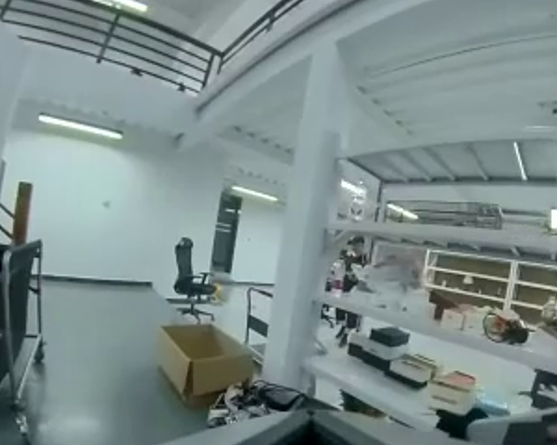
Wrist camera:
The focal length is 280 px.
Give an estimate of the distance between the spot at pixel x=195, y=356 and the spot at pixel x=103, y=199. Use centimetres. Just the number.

352.6

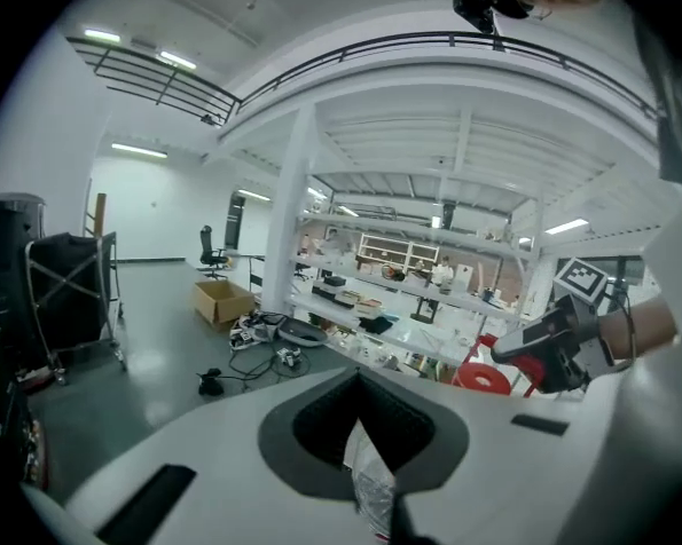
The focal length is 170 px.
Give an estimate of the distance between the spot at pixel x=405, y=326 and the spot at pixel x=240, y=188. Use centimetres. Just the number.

612.5

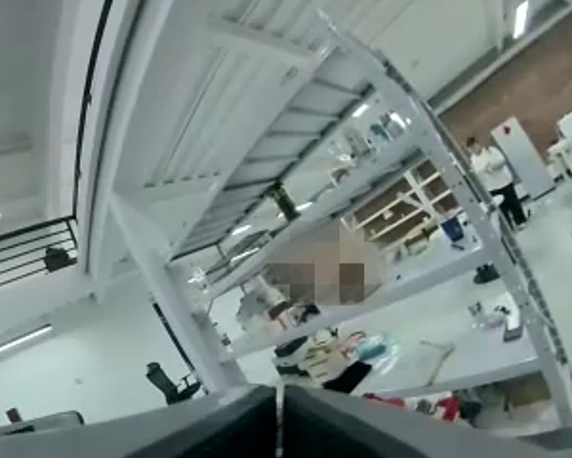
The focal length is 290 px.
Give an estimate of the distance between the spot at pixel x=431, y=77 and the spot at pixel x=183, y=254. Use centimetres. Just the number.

466.9

